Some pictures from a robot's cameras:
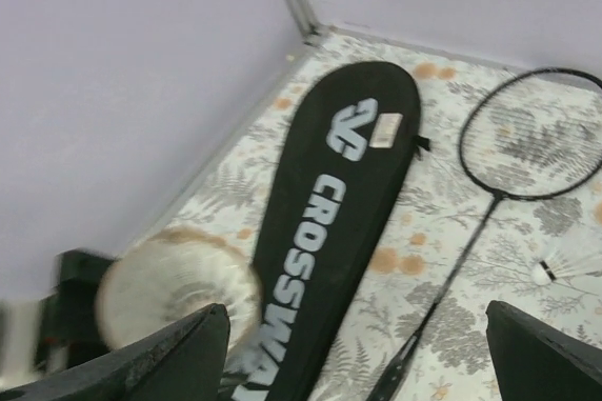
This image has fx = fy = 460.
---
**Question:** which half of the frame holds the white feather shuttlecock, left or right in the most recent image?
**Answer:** right

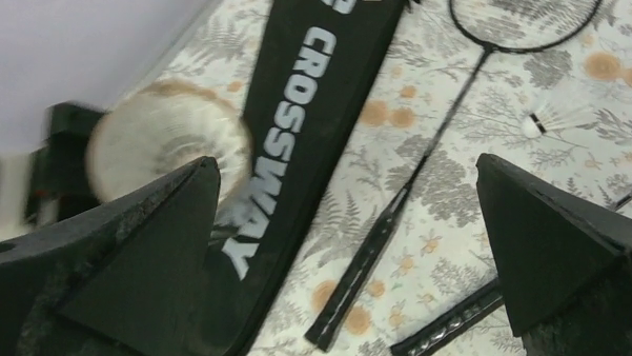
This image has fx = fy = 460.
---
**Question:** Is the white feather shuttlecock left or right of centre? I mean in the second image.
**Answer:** right

